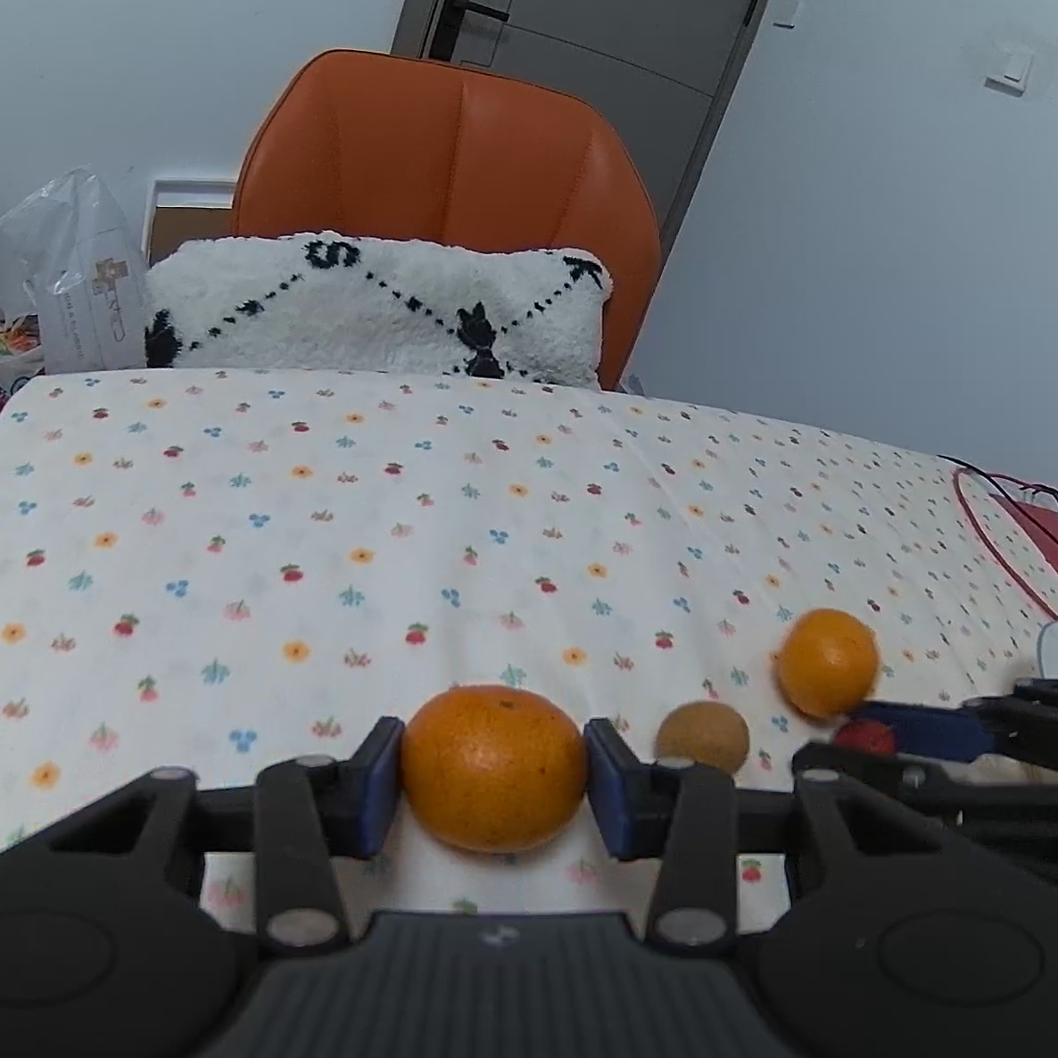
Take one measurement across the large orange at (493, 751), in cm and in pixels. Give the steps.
Physical size ≈ 3.7 cm
Edge pixels: (493, 685), (493, 852)
Apparent size = 852 - 685 = 167 px
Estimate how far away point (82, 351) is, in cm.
117.0
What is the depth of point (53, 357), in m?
1.160
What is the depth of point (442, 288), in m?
0.593
